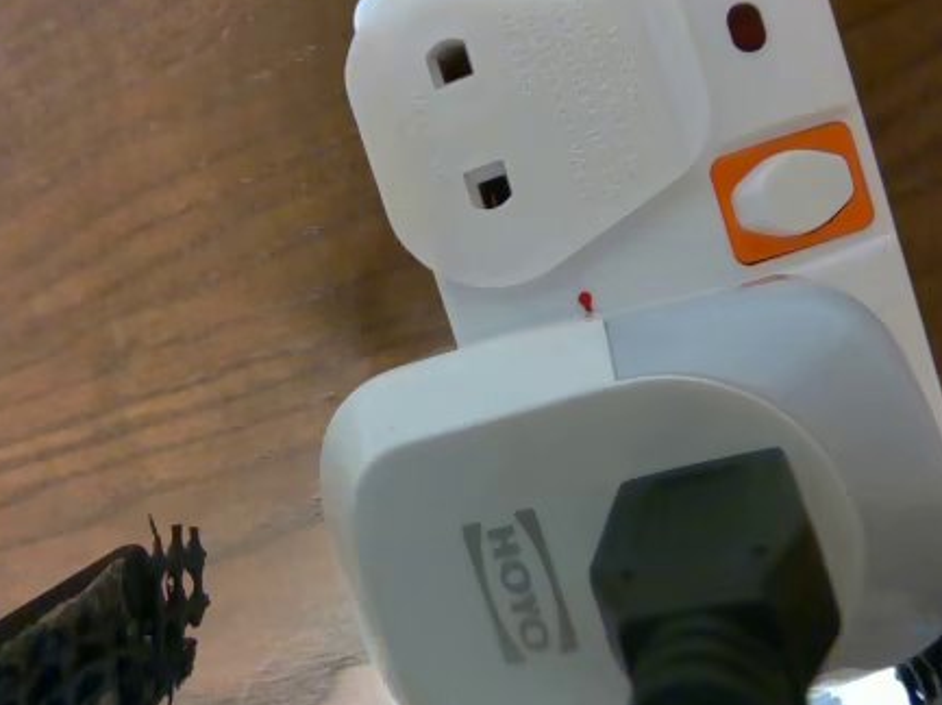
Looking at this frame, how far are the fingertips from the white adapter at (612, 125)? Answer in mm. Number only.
64

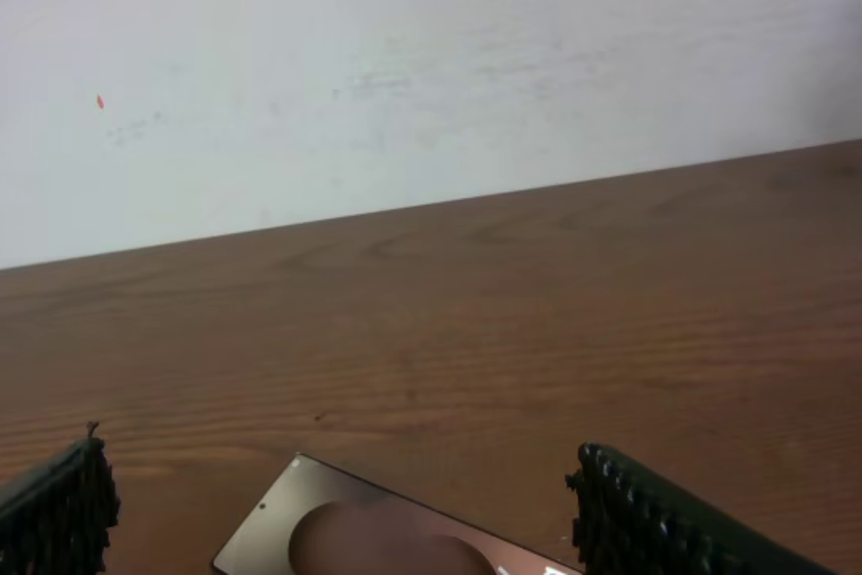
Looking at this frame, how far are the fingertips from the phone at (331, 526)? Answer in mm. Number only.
186

